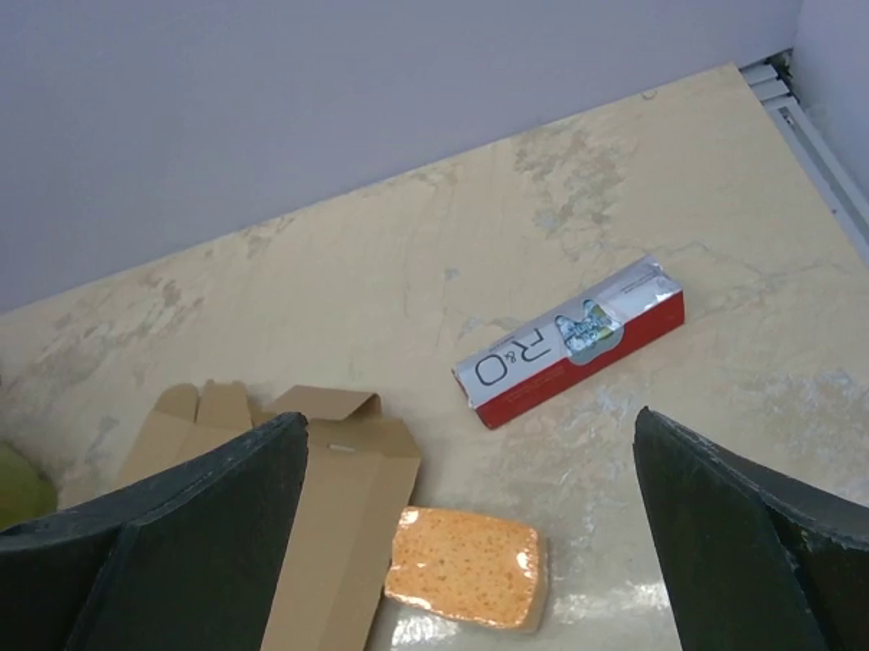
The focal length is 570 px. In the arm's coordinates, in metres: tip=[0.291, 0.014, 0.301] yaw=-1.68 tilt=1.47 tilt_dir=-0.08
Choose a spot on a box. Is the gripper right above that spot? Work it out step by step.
Box: pixel (636, 306)
Going straight down, the gripper lands at: (610, 609)
Error right in the picture ≈ 0.053 m
Error up in the picture ≈ 0.207 m
Picture right, in the arm's axes = (cos(yaw), sin(yaw)) = (cos(-1.68), sin(-1.68)) = (-0.109, -0.994)
Picture up, in the arm's axes = (-sin(yaw), cos(yaw)) = (0.994, -0.109)
Move = error right · picture right + error up · picture up = 0.053 · (-0.109, -0.994) + 0.207 · (0.994, -0.109) = (0.200, -0.075) m
Goal = tip + move = (0.291, 0.014) + (0.200, -0.075) = (0.491, -0.061) m
Length of the move = √(0.200² + (-0.075)²) = 0.214 m
Lined up (within 0.02 m)? 0.214 ≥ 0.02, so no
